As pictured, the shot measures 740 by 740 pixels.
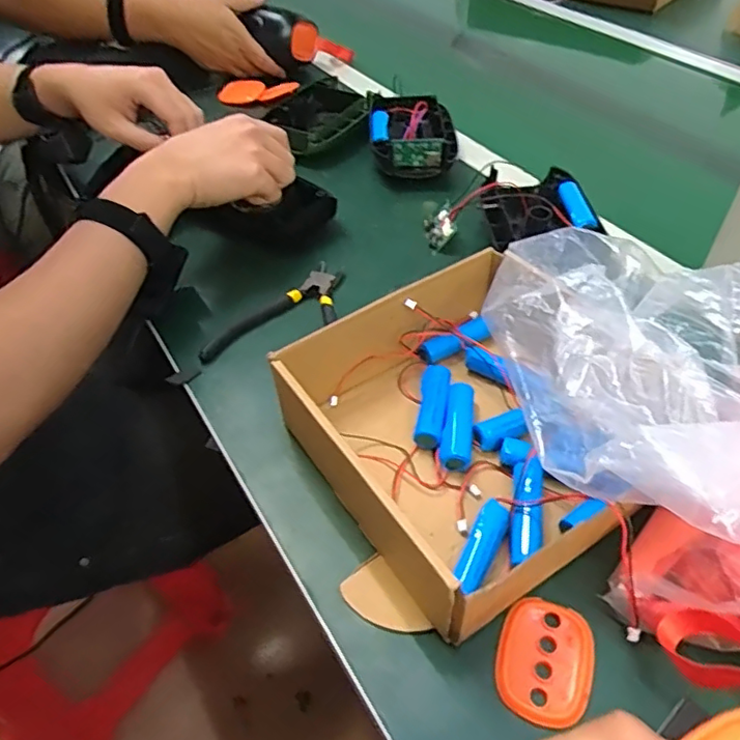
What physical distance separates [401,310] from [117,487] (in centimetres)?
36.1

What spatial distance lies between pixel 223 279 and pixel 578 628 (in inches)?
17.34

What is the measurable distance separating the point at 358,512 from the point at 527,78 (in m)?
1.034

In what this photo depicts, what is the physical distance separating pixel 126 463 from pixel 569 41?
105.3 centimetres

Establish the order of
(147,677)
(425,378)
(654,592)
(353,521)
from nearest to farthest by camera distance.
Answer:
(654,592)
(353,521)
(425,378)
(147,677)

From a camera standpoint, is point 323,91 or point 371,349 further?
point 323,91

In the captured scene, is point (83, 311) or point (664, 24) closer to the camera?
point (83, 311)

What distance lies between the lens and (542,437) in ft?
1.010

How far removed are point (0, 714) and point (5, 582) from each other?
45.0 centimetres

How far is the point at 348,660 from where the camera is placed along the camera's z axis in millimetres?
329

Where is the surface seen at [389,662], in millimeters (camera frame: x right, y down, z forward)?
(10, 159, 326)

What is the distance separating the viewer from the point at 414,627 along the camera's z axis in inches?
13.36

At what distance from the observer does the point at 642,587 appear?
0.331m

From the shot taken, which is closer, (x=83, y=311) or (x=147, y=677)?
(x=83, y=311)

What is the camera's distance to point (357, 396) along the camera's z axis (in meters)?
0.458

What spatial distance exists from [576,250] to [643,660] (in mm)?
266

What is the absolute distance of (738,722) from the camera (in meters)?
0.241

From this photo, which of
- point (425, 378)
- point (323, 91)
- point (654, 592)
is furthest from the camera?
point (323, 91)

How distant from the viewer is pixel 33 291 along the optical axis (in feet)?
1.407

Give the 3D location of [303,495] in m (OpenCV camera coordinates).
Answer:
(-0.045, 0.085, 0.409)

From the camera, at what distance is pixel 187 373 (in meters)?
0.483

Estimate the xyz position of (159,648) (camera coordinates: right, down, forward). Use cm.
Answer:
(-36.5, 48.1, 104.1)

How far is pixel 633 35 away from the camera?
1088mm
